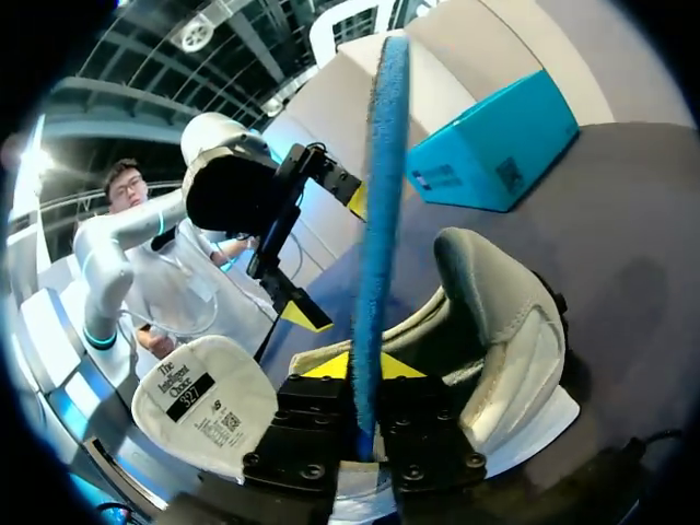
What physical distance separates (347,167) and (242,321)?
4.728ft

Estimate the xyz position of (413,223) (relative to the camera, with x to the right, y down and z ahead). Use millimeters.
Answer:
(118, -111, 545)

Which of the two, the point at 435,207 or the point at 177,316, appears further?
the point at 177,316

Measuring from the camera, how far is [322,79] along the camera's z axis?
1307 millimetres

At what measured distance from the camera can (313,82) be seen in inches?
52.59

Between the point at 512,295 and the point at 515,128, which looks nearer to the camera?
the point at 512,295

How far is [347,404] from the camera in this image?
7.4 centimetres

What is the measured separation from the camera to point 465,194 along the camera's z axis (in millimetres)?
356

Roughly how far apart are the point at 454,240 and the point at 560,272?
0.150 metres

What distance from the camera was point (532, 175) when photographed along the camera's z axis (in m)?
0.259

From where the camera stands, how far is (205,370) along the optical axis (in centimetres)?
9.3

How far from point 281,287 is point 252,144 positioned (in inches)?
6.58

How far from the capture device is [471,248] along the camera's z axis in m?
0.077

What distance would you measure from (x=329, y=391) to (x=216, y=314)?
0.809 metres

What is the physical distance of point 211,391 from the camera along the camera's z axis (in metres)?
0.091

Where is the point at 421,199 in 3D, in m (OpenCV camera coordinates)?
(0.171, -0.211, 0.664)

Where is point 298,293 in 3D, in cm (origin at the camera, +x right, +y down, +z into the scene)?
(-5.6, 2.0, 18.5)

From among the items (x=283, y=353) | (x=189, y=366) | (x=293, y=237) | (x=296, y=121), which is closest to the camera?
(x=189, y=366)

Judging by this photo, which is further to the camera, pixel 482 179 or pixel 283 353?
pixel 283 353

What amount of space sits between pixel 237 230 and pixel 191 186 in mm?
65

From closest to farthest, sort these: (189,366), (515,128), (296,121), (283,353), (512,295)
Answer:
(512,295)
(189,366)
(515,128)
(283,353)
(296,121)

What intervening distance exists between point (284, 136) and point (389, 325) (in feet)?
6.390

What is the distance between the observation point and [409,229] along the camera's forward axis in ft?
1.747
